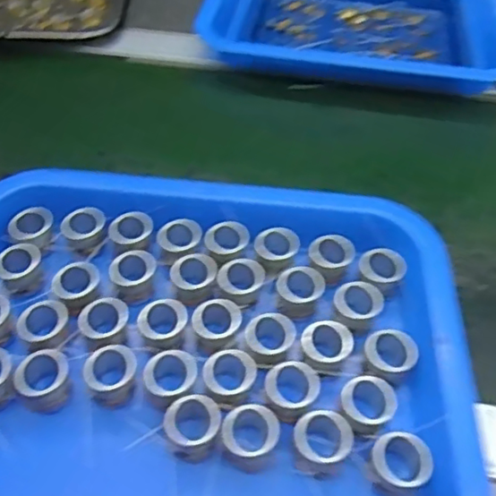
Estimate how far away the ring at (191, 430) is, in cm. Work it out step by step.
Edge pixels: (191, 394), (192, 460)
Actual size ≈ 3.3 cm
Size in pixels = √((192 − 191)² + (460 − 394)²) = 66 px
Focal length ≈ 580 px
Distance from the camera = focal length × actual size ÷ size in pixels = 580 × 3.3 ÷ 66 = 29.0 cm
